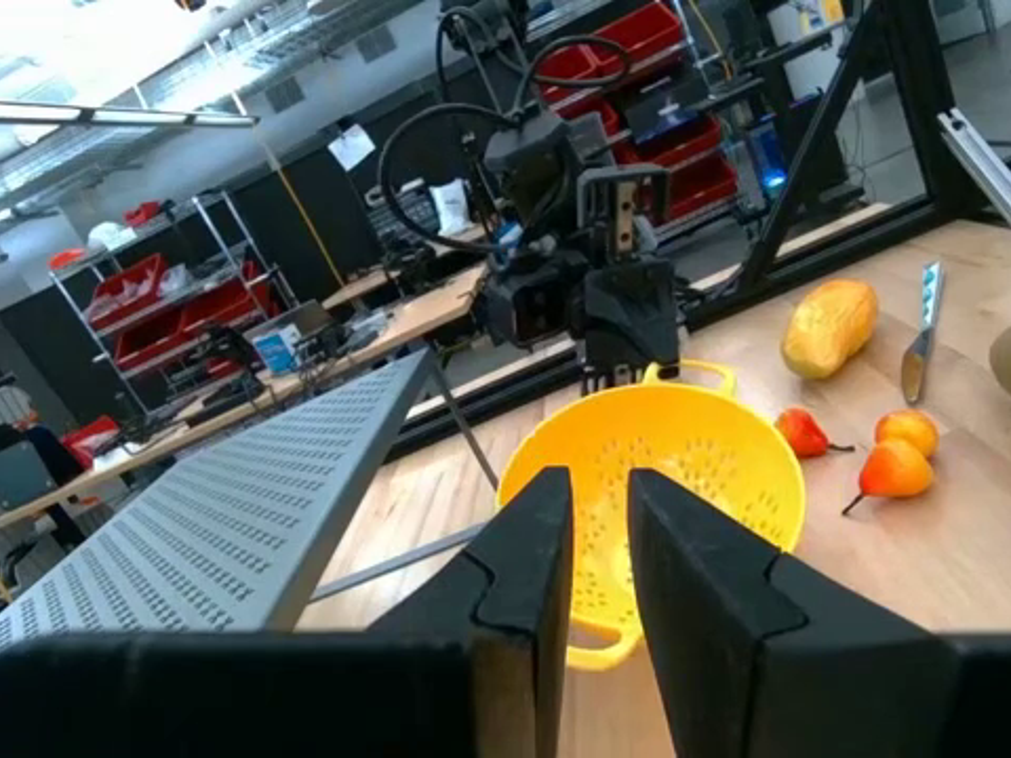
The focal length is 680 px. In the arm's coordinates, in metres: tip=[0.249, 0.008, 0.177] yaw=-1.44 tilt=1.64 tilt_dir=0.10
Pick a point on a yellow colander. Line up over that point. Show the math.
Yellow colander: at (677, 430)
Going straight down, the gripper lands: below the picture
Gap right in the picture ≈ 0.027 m
Gap up in the picture ≈ 0.257 m
Picture right, in the arm's axes = (cos(yaw), sin(yaw)) = (cos(-1.44), sin(-1.44)) = (0.130, -0.991)
Picture up, in the arm's axes = (-sin(yaw), cos(yaw)) = (0.991, 0.130)
Move = gap right × picture right + gap up × picture up = 0.027 × (0.130, -0.991) + 0.257 × (0.991, 0.130) = (0.258, 0.007) m
Goal = tip + move = (0.249, 0.008) + (0.258, 0.007) = (0.507, 0.015) m
Distance to move = √(0.258² + 0.007²) = 0.258 m
Lined up before the move (within 0.02 m)? 0.258 ≥ 0.02, so no
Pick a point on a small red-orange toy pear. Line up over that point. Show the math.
Small red-orange toy pear: at (898, 472)
Going straight down, the gripper lands: below the picture
Gap right in the picture ≈ 0.124 m
Gap up in the picture ≈ 0.233 m
Picture right, in the arm's axes = (cos(yaw), sin(yaw)) = (cos(-1.44), sin(-1.44)) = (0.130, -0.991)
Picture up, in the arm's axes = (-sin(yaw), cos(yaw)) = (0.991, 0.130)
Move = gap right × picture right + gap up × picture up = 0.124 × (0.130, -0.991) + 0.233 × (0.991, 0.130) = (0.247, -0.093) m
Goal = tip + move = (0.249, 0.008) + (0.247, -0.093) = (0.496, -0.085) m
Distance to move = √(0.247² + (-0.093)²) = 0.264 m
Lined up before the move (within 0.02 m)? 0.264 ≥ 0.02, so no
